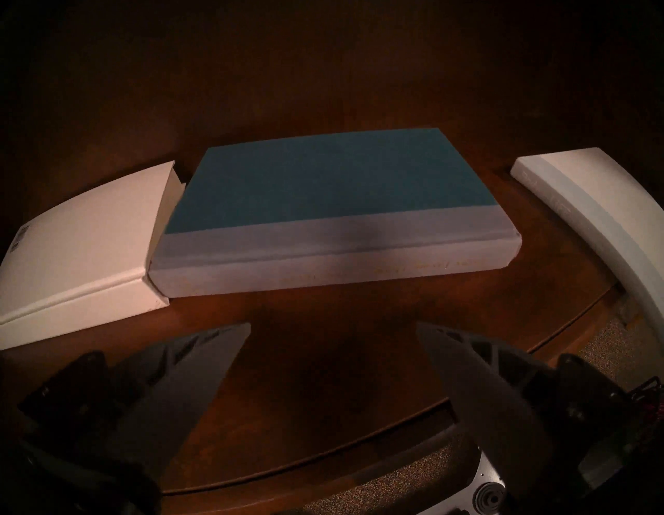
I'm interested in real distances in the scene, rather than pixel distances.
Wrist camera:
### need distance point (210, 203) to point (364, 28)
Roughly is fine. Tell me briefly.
The distance separating point (210, 203) and point (364, 28) is roughly 0.23m.

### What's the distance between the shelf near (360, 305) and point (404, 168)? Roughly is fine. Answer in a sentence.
In the real scene, the shelf near (360, 305) and point (404, 168) are separated by 0.12m, point to point.

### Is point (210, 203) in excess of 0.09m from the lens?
Yes.

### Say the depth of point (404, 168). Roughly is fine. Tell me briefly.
Point (404, 168) lies at roughly 0.20m from the camera.

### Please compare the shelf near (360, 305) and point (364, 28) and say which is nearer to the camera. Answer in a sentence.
When the shelf near (360, 305) and point (364, 28) are compared by distance to the camera, the closer is the shelf near (360, 305).

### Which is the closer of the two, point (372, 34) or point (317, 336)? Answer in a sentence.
When point (372, 34) and point (317, 336) are compared by distance to the camera, the closer is point (317, 336).

